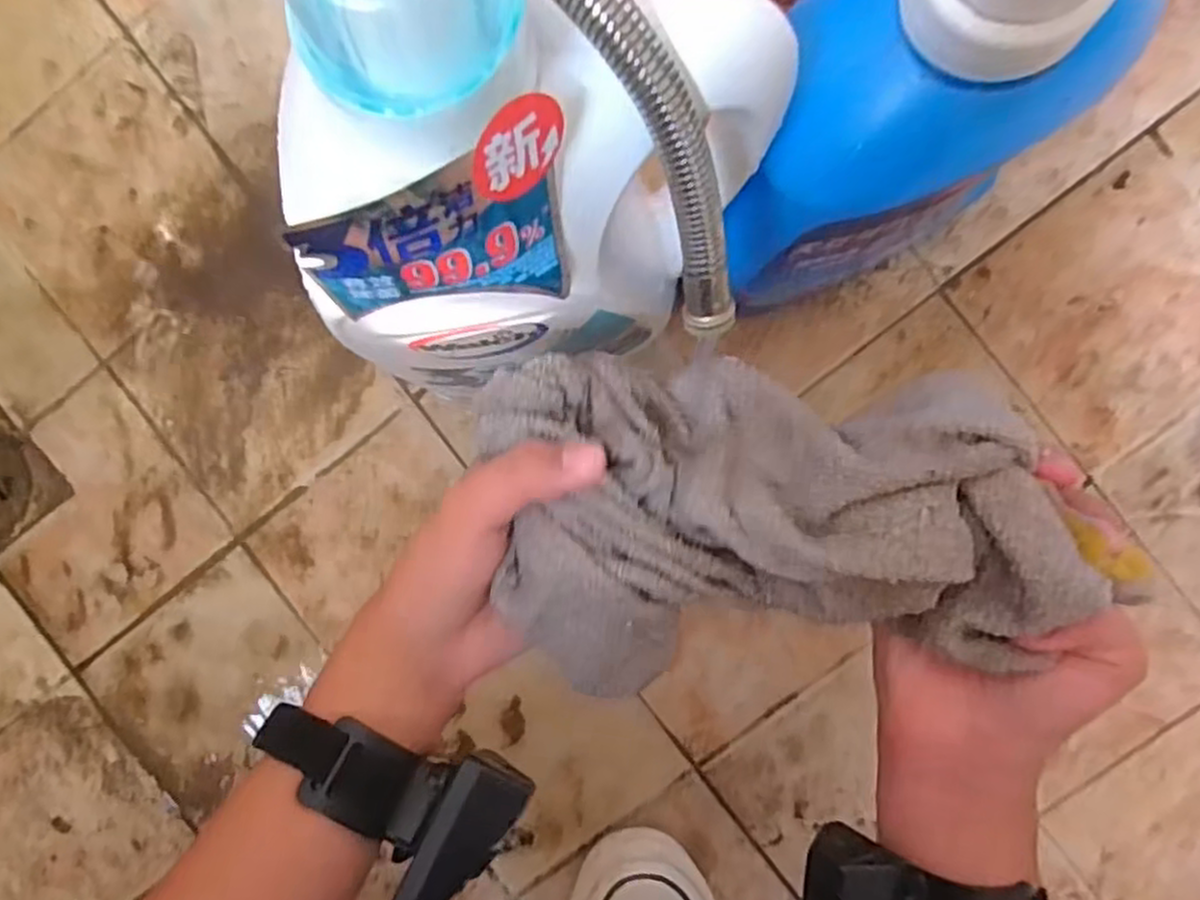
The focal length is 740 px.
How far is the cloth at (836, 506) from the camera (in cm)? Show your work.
Edge pixels: (492, 605), (1097, 569)
Actual size ≈ 23.0 cm
Size in pixels = √((1097 - 492)² + (605 - 569)²) = 606 px
Depth = focal length · actual size / size in pixels = 740 · 23.0 / 606 = 28.1 cm
